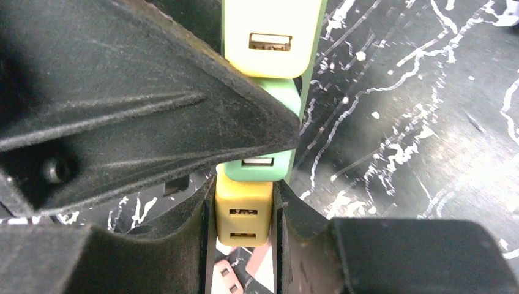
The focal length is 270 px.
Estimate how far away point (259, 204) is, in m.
0.114
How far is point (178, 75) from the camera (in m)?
0.070
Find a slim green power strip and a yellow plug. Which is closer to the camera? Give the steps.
Slim green power strip: pixel (267, 168), depth: about 10.2 cm
Yellow plug: pixel (269, 26), depth: about 7.5 cm
Compare the depths: 7.5 < 10.2
Answer: yellow plug
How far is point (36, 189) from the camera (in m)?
0.068
